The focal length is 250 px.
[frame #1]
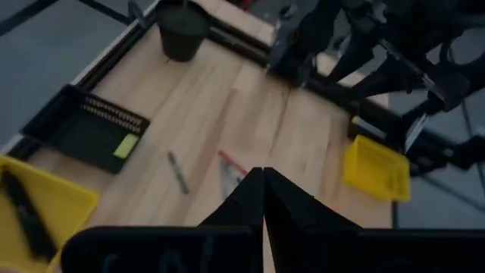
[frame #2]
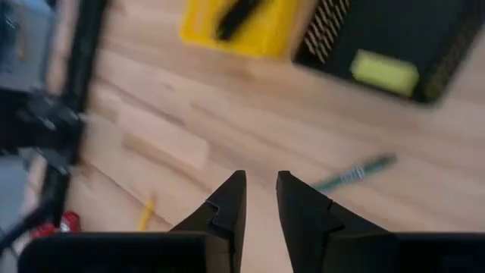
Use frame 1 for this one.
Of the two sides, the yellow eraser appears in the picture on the left.
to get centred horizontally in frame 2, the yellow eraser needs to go left.
